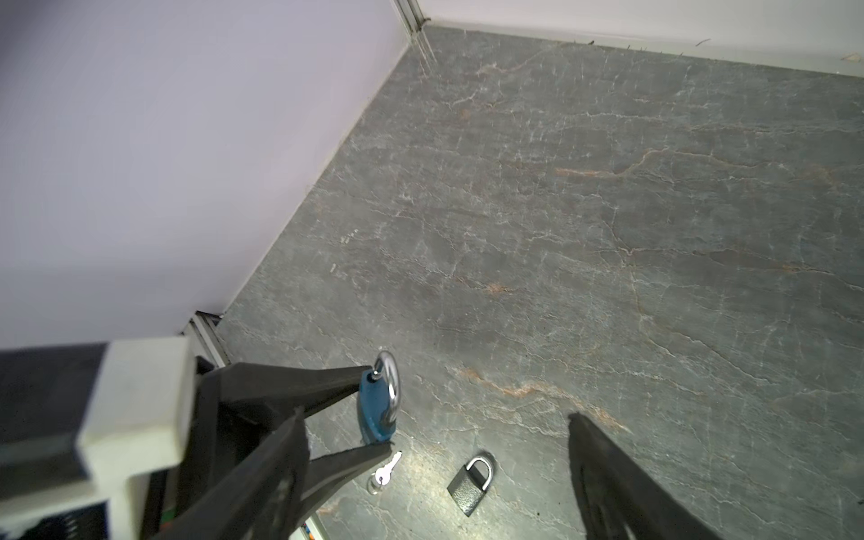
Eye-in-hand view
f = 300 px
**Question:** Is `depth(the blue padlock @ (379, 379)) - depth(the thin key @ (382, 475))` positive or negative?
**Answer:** Negative.

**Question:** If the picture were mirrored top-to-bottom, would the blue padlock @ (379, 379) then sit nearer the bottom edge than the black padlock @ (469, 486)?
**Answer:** Yes.

